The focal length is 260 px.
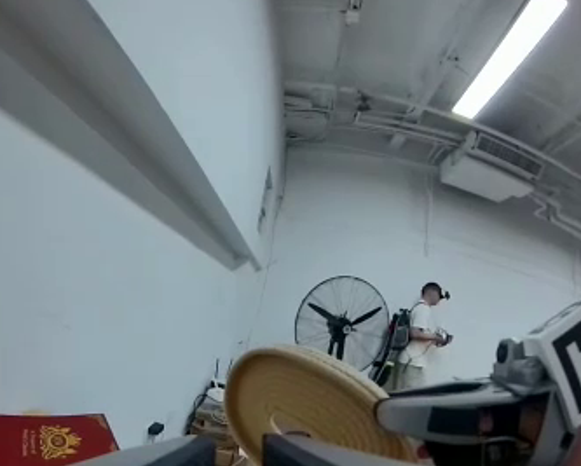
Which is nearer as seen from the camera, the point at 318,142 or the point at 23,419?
the point at 23,419

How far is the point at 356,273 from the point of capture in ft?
10.19

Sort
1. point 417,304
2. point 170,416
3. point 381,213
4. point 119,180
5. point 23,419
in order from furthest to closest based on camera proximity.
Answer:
point 381,213 > point 417,304 > point 170,416 > point 119,180 > point 23,419

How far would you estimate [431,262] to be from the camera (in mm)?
3215

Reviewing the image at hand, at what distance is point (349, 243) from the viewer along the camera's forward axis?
321.4cm

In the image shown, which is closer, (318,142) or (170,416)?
(170,416)

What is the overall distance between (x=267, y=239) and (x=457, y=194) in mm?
2699

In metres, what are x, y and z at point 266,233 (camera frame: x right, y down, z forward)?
(-0.252, -0.005, 2.788)

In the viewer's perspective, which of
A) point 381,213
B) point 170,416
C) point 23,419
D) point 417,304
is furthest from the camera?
point 381,213

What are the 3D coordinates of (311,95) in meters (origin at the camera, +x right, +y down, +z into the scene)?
(0.238, -1.397, 2.691)

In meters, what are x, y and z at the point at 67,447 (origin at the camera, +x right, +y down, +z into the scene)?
(-0.359, 0.333, 0.234)

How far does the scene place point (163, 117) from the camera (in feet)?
2.00

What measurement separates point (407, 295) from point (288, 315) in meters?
1.45

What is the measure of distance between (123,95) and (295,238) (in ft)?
8.96

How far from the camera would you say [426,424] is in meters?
0.14

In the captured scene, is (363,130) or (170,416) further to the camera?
(363,130)

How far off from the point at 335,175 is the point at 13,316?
3.46 metres

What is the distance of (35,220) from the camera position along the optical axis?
15.61 inches

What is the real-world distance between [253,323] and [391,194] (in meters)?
2.37

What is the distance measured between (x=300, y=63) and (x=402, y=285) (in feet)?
8.45

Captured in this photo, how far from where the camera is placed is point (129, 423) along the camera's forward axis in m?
0.74

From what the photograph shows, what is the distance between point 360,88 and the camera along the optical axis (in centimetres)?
256.7

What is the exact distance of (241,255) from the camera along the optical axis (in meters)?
2.28
